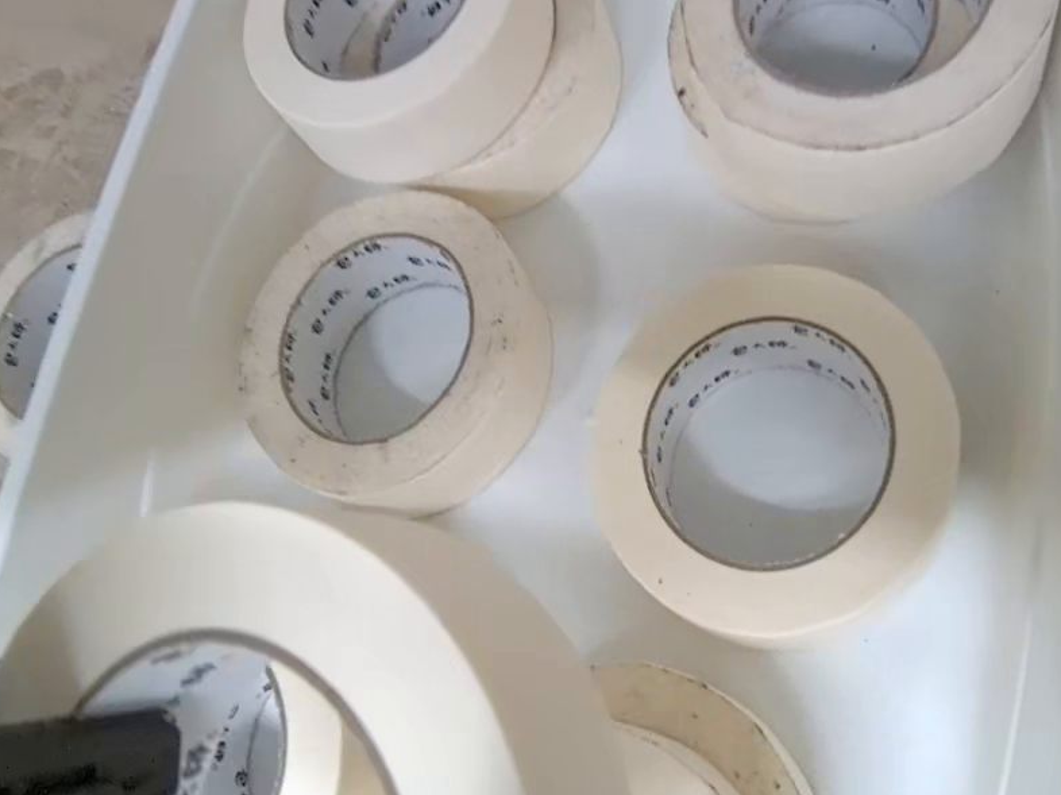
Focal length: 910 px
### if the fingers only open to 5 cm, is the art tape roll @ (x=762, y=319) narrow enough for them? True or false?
false

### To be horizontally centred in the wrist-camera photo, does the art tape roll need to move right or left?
left

